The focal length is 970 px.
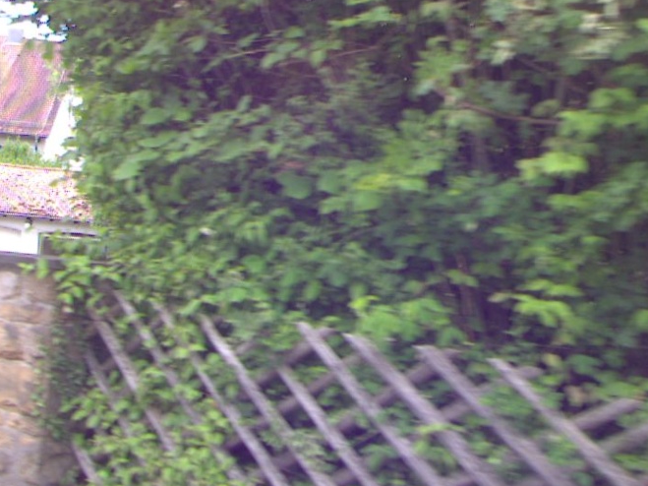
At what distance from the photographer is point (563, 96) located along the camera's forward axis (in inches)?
128

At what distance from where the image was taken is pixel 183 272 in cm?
341

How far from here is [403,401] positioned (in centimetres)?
266

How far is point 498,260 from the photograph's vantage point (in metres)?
2.81

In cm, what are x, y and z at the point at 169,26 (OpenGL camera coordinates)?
(-60, 80, -379)

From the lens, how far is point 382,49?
3201 millimetres

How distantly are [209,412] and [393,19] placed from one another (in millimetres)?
1460

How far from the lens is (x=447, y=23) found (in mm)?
2896

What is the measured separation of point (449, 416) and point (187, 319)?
1.03 meters

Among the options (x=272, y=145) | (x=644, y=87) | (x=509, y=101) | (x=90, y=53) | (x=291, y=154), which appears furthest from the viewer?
(x=90, y=53)

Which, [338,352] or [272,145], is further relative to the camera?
[272,145]

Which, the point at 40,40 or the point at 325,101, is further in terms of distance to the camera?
the point at 40,40

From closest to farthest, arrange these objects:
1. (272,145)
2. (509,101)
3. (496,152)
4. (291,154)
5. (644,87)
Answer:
(644,87) < (509,101) < (496,152) < (291,154) < (272,145)

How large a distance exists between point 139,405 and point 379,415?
115 centimetres

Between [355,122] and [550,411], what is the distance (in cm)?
119

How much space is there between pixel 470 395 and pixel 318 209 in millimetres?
1061

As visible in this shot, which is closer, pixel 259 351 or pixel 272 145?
pixel 259 351

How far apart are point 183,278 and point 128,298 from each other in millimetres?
313

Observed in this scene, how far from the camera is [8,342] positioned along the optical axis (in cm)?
353

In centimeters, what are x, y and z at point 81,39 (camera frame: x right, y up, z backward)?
(-97, 78, -392)

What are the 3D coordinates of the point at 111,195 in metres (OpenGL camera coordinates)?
(-0.83, 0.18, -3.77)

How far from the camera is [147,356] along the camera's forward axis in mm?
3356

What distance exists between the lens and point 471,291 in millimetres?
2885
